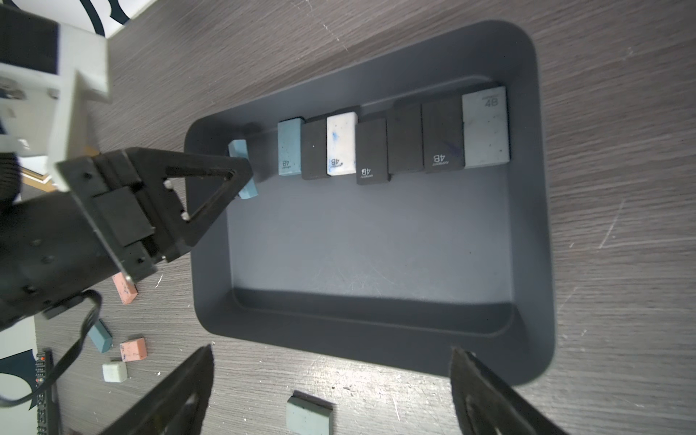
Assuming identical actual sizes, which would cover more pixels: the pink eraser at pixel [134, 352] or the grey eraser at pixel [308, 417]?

the grey eraser

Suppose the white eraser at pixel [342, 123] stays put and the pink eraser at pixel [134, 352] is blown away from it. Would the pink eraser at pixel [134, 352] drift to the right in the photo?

no

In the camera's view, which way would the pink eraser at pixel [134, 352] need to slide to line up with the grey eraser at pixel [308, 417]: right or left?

right

